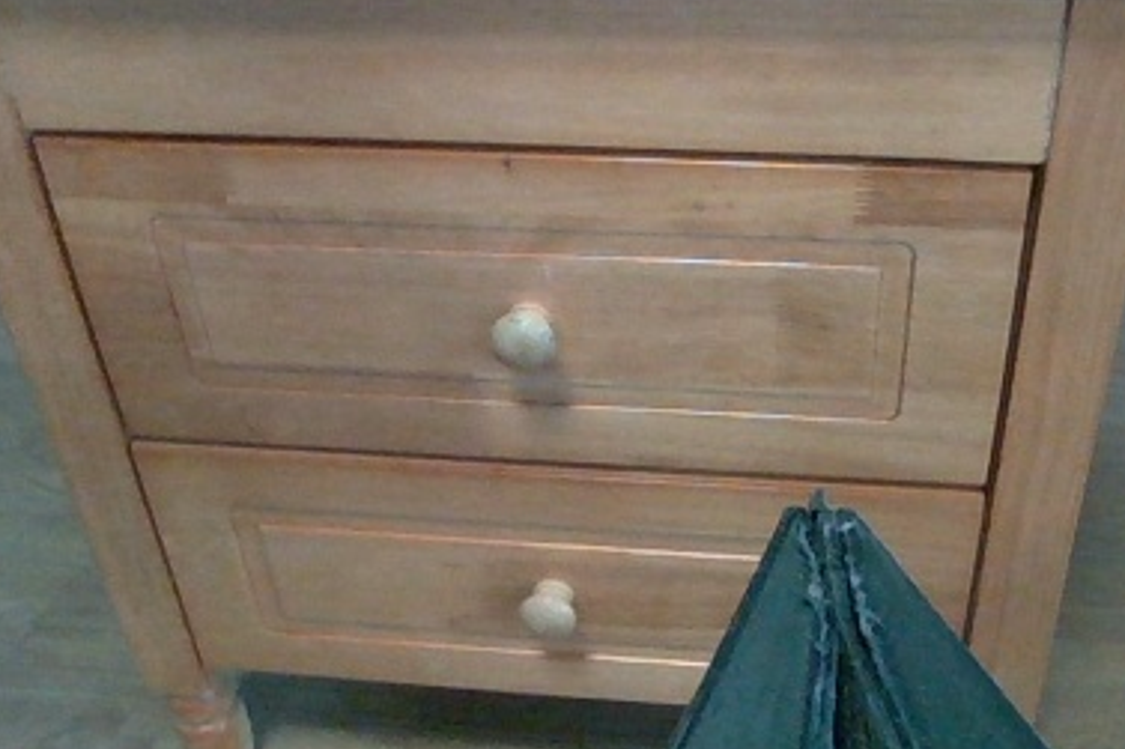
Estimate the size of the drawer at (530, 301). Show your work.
Actual size ≈ 36.9 cm
Opposite edges: (77, 276), (1009, 329)
Size in the image = √((1009 − 77)² + (329 − 276)²) = 934 px
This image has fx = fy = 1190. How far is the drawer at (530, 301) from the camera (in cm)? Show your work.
Distance from the camera = focal length × actual size / size in the image = 1190 × 36.9 / 934 = 47.0 cm
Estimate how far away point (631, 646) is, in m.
0.56
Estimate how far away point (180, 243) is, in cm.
46.3
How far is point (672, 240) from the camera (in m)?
0.44
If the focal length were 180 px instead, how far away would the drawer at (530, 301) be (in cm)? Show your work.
Distance from the camera = focal length × actual size / size in the image = 180 × 36.9 / 934 = 7.1 cm
